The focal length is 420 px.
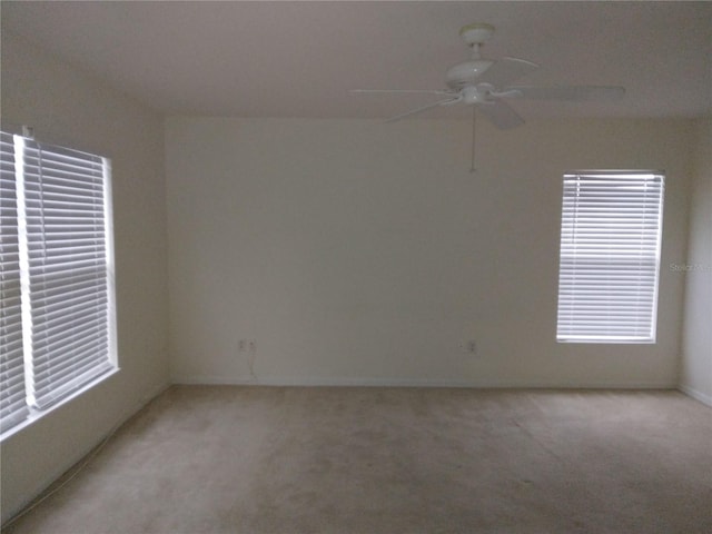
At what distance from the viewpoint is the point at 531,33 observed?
2059 millimetres

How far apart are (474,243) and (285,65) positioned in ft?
7.43

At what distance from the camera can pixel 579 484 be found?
2.49 metres

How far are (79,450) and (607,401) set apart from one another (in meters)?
4.05

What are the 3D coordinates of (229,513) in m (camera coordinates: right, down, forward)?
(-0.65, 1.27, 2.19)

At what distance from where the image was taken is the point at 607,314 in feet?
13.0

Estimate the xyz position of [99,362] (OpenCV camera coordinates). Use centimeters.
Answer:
(-178, 66, 296)

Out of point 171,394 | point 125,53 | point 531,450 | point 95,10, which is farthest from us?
point 171,394

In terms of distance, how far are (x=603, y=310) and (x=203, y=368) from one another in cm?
380

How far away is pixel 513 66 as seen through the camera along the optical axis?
1.70 meters

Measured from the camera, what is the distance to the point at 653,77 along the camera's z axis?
266cm

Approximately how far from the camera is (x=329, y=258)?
12.8 feet

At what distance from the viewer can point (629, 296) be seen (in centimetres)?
396

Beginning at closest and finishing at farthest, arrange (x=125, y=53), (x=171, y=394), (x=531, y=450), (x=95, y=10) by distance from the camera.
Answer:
(x=95, y=10)
(x=125, y=53)
(x=531, y=450)
(x=171, y=394)

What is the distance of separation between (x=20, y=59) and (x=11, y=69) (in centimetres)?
10

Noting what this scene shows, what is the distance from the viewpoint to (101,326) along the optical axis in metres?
2.95

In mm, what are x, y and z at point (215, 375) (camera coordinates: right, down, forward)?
(-1325, 1021, 3998)

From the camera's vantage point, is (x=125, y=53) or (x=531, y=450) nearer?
(x=125, y=53)

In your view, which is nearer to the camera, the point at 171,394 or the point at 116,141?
the point at 116,141

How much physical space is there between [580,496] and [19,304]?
320 cm

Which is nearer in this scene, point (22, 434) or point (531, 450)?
point (22, 434)

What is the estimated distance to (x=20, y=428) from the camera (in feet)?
7.13

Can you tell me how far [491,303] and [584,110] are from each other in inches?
70.0
